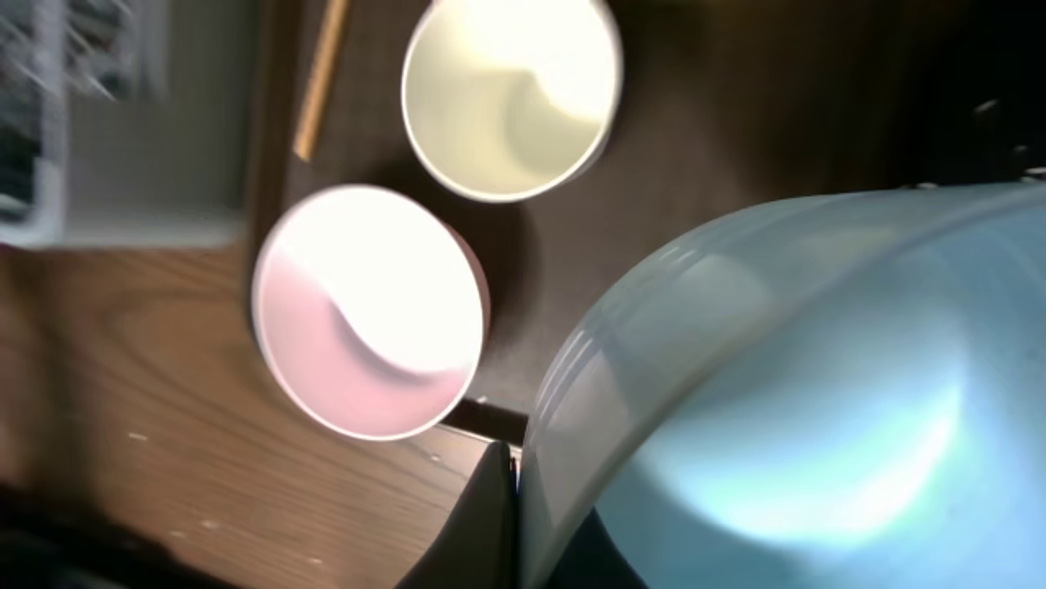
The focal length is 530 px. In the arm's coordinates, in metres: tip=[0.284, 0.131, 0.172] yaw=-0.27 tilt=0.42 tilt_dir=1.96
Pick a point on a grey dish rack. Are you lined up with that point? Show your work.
Grey dish rack: pixel (128, 71)
Where the gripper would land: (614, 326)
Error right in the picture ≈ -0.219 m
Error up in the picture ≈ 0.122 m
Picture right, in the arm's axes = (cos(yaw), sin(yaw)) = (cos(-0.27), sin(-0.27)) = (0.964, -0.267)
Picture up, in the arm's axes = (-sin(yaw), cos(yaw)) = (0.267, 0.964)
Move = error right × picture right + error up × picture up = -0.219 × (0.964, -0.267) + 0.122 × (0.267, 0.964) = (-0.179, 0.176) m
Goal = tip + move = (0.284, 0.131) + (-0.179, 0.176) = (0.105, 0.307) m
Distance to move = √((-0.179)² + 0.176²) = 0.251 m
Lined up (within 0.02 m)? 0.251 ≥ 0.02, so no
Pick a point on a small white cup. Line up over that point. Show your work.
Small white cup: pixel (510, 90)
Where the gripper would land: (614, 326)
Error right in the picture ≈ -0.049 m
Error up in the picture ≈ 0.115 m
Picture right, in the arm's axes = (cos(yaw), sin(yaw)) = (cos(-0.27), sin(-0.27)) = (0.964, -0.267)
Picture up, in the arm's axes = (-sin(yaw), cos(yaw)) = (0.267, 0.964)
Move = error right × picture right + error up × picture up = -0.049 × (0.964, -0.267) + 0.115 × (0.267, 0.964) = (-0.017, 0.124) m
Goal = tip + move = (0.284, 0.131) + (-0.017, 0.124) = (0.267, 0.255) m
Distance to move = √((-0.017)² + 0.124²) = 0.125 m
Already lined up (within 0.02 m)? 0.125 ≥ 0.02, so no
